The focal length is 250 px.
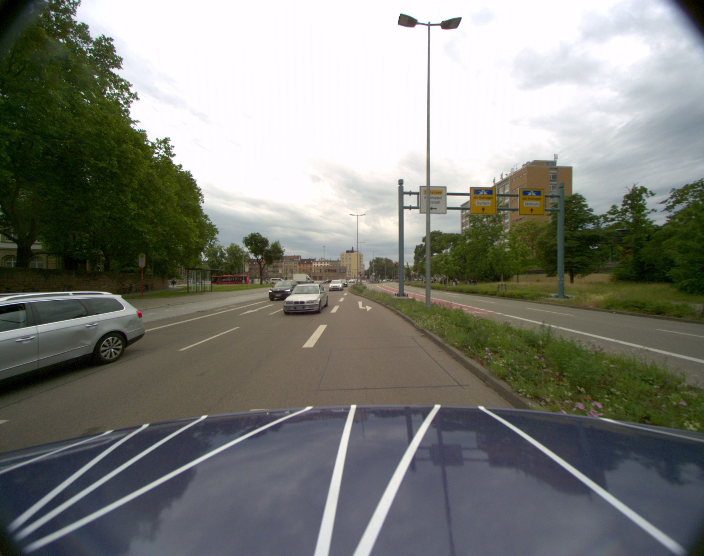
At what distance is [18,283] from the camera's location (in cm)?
1521

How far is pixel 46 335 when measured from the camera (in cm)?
412

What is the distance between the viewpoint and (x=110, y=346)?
5.12m

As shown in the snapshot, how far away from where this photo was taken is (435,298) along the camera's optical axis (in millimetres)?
21470

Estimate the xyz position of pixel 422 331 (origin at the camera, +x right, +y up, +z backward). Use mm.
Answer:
(1970, -1509, -6896)

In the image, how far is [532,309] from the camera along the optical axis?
539 inches

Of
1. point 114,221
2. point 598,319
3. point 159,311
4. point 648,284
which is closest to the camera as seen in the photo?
point 598,319

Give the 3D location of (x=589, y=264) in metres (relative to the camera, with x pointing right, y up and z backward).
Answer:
(25.80, 1.43, -26.84)

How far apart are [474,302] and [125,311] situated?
1895 cm

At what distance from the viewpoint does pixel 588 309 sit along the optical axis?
1326cm

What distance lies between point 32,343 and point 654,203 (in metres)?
42.3

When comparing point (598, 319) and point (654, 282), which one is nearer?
point (598, 319)

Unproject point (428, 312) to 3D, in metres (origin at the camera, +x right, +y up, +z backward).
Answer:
(3.08, -1.40, -9.92)

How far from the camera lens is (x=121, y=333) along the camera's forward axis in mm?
5347

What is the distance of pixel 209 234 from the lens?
4121 cm

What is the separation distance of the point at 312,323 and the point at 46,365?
6.53m

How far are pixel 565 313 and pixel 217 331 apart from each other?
52.0 ft

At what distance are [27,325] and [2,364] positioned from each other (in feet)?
2.46

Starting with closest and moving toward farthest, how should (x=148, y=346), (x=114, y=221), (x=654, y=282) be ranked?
(x=148, y=346)
(x=114, y=221)
(x=654, y=282)

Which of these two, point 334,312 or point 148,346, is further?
point 334,312

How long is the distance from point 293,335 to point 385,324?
3.29m

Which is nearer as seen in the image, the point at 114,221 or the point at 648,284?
the point at 114,221

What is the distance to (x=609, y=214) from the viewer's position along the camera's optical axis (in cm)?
2809
